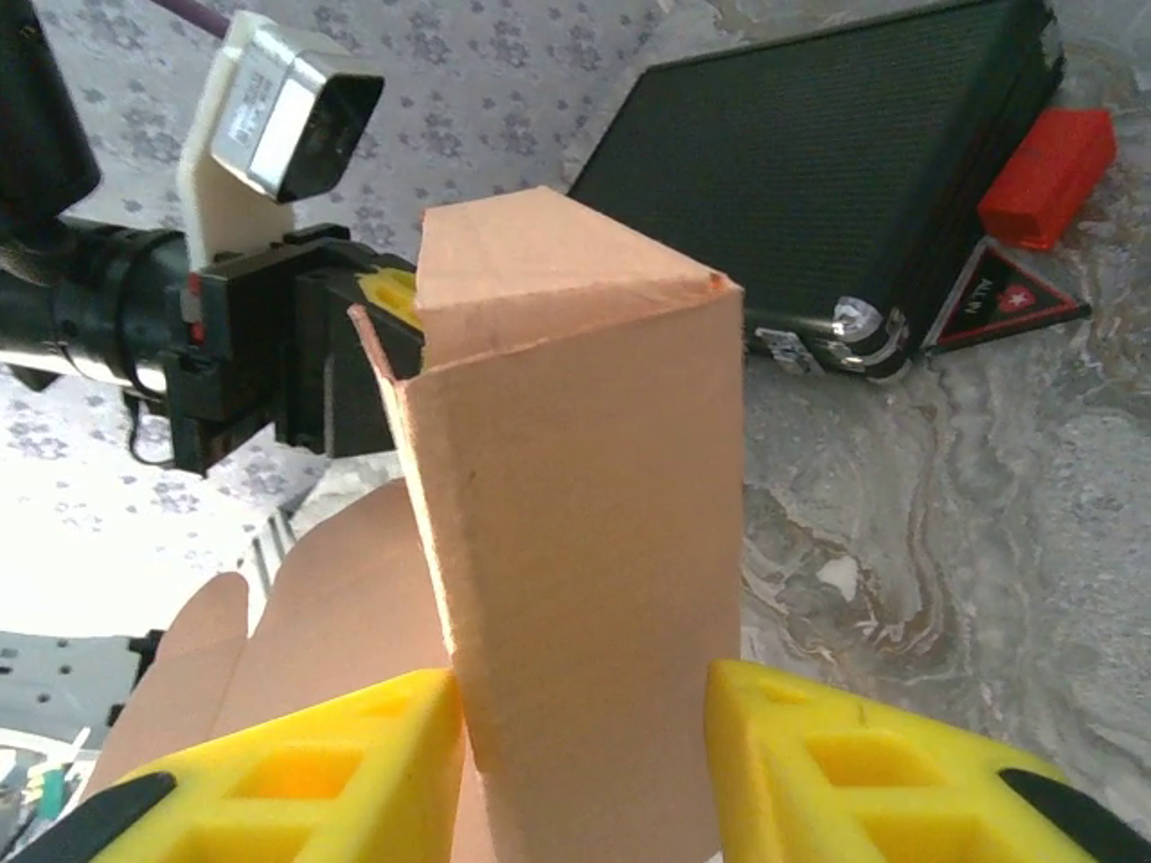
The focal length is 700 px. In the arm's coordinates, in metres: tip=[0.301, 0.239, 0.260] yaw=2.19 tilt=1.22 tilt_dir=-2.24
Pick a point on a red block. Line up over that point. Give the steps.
Red block: pixel (1065, 153)
Spot straight below the gripper: (585, 698)
Gap right in the picture ≈ 0.134 m
Gap up in the picture ≈ 0.273 m
Picture right, in the arm's axes = (cos(yaw), sin(yaw)) = (cos(2.19), sin(2.19)) = (-0.580, 0.814)
Picture up, in the arm's axes = (-sin(yaw), cos(yaw)) = (-0.814, -0.580)
Move = gap right × picture right + gap up × picture up = 0.134 × (-0.580, 0.814) + 0.273 × (-0.814, -0.580) = (-0.300, -0.049) m
Goal = tip + move = (0.301, 0.239) + (-0.300, -0.049) = (0.001, 0.190) m
Distance to move = √((-0.300)² + (-0.049)²) = 0.304 m
Lined up already (within 0.02 m)? 0.304 ≥ 0.02, so no
